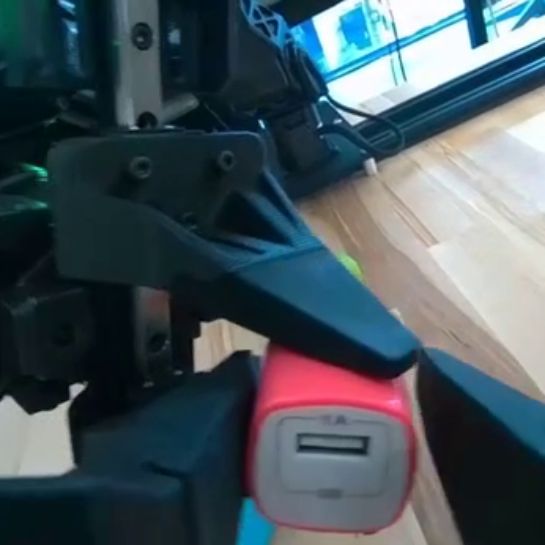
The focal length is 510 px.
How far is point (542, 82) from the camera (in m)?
0.531
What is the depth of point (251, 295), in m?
0.096
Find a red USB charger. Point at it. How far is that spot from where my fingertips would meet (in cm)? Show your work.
Where the fingertips would meet: at (346, 368), depth ≈ 10.9 cm
Red USB charger: at (334, 435), depth ≈ 8.3 cm
Ahead = object depth - fingertip depth = 8.3 - 10.9 = -2.6 cm
Right of the fingertips ≈ -0.4 cm
Down from the fingertips ≈ 0.7 cm
Distance = √(ahead² + right² + down²) = √((-2.6)² + (-0.4)² + 0.7²) = 2.7 cm
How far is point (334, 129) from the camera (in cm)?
51.9
